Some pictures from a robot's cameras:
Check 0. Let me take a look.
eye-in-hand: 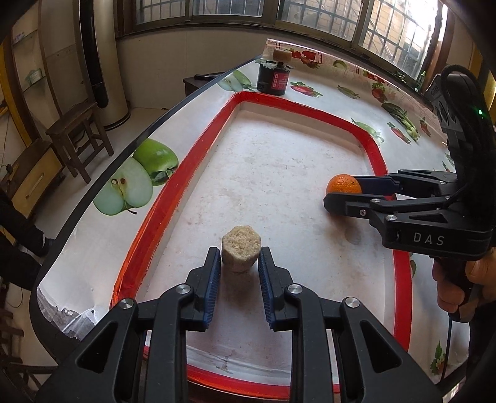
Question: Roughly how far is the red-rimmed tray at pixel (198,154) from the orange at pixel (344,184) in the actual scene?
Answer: Approximately 13.1 centimetres.

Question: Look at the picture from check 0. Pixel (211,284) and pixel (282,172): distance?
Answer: Approximately 13.6 centimetres.

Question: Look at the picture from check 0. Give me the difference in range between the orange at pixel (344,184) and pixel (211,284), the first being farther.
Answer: Approximately 6.2 centimetres.

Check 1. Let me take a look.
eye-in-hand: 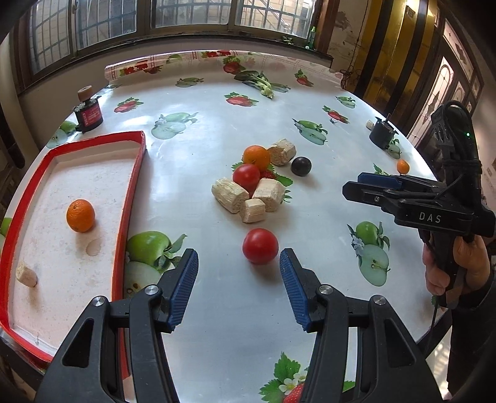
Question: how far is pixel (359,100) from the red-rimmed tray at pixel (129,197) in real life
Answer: Approximately 75.0 centimetres.

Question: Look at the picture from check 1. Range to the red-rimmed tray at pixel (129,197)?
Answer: Approximately 17.5 centimetres.

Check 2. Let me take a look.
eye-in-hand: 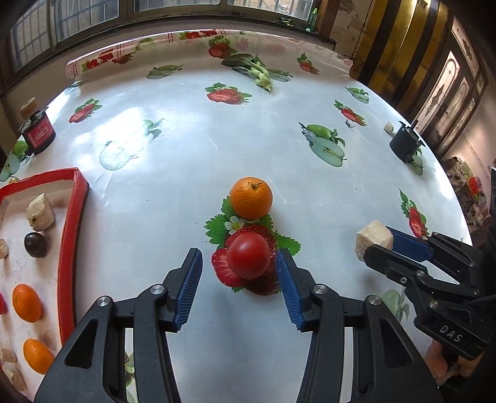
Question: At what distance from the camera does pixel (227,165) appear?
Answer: Approximately 19.5 centimetres.

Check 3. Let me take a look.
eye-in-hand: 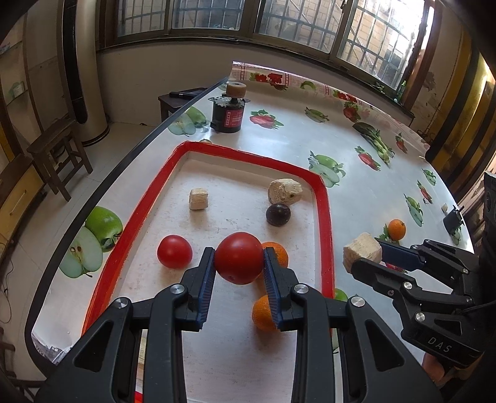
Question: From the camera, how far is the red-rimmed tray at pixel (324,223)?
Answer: Approximately 21.4 centimetres.

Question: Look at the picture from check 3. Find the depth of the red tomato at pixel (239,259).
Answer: Approximately 10.5 centimetres.

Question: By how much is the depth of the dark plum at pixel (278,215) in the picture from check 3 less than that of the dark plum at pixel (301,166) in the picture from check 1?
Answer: 3.8 centimetres.

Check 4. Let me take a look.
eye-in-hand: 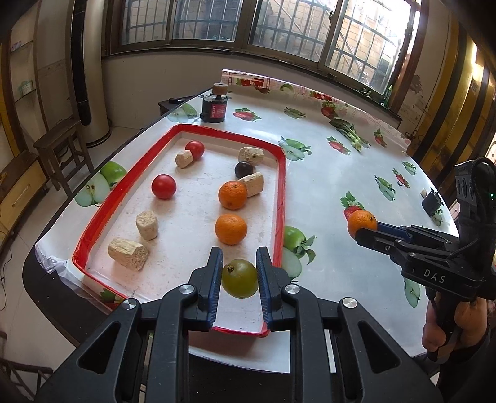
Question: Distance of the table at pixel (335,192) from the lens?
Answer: Approximately 31.9 centimetres.

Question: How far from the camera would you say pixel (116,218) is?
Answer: Approximately 20.6 centimetres.

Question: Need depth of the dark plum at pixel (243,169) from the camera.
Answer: Approximately 28.0 centimetres.

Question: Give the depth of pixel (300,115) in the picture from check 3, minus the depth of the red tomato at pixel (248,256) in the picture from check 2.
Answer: 33.6 centimetres.

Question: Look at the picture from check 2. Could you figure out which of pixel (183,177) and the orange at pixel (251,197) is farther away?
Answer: Pixel (183,177).

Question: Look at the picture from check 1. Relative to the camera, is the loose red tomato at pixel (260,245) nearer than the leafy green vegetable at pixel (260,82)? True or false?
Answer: True.

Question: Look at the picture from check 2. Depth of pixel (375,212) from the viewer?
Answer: Approximately 19.2 centimetres.

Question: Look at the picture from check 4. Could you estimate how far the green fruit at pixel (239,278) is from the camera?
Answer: Approximately 11.1 centimetres.

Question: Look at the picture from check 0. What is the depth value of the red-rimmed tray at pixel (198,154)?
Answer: Approximately 16.3 centimetres.

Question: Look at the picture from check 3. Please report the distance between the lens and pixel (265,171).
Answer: Approximately 26.7 centimetres.

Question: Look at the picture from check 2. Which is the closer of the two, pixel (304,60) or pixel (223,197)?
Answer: Pixel (223,197).

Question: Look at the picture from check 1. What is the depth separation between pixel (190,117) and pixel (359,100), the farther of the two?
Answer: Approximately 19.8 centimetres.

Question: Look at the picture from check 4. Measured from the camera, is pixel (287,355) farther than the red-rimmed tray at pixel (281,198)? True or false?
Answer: False.

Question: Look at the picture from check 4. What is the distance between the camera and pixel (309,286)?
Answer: Approximately 19.6 centimetres.

